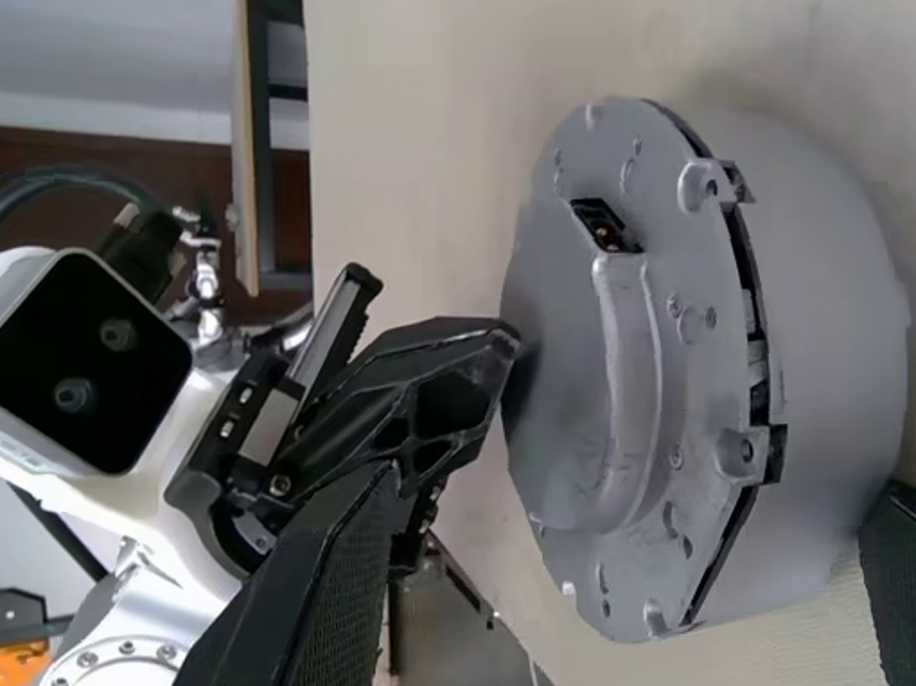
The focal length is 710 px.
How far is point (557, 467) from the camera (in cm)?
12.2
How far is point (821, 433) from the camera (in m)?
0.082
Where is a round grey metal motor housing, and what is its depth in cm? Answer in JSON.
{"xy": [704, 408], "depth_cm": 8.5}
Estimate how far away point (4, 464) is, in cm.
15.3
